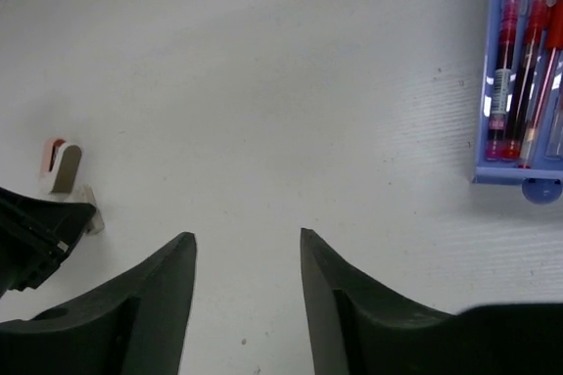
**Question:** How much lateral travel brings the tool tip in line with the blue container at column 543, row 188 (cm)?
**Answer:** 16.4cm to the right to line up with the blue container at column 543, row 188.

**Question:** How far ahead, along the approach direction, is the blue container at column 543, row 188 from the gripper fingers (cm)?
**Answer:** 5.6cm more.

